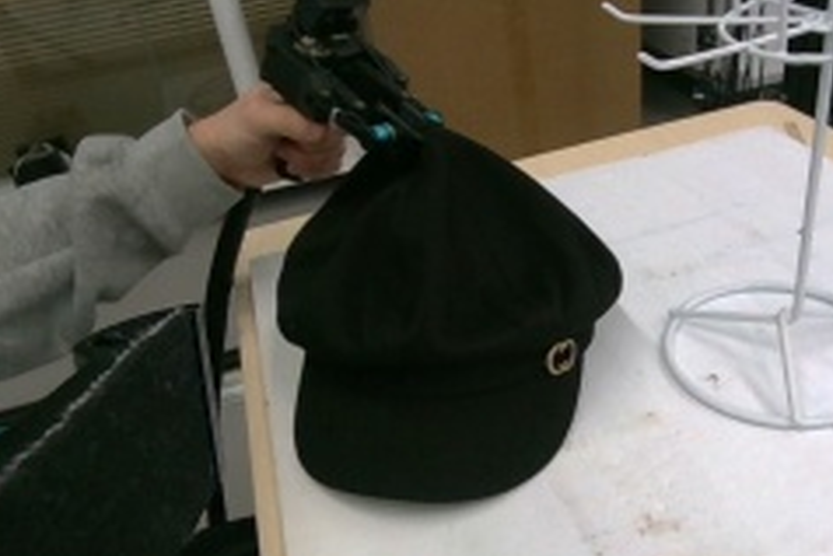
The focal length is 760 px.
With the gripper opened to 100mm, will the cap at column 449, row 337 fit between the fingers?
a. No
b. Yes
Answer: a
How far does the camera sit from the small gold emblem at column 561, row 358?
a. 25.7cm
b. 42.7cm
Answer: b
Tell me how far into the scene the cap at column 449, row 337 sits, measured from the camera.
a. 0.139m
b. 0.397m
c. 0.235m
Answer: b
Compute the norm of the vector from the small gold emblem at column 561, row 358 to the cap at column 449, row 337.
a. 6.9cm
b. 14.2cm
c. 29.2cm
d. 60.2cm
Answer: a
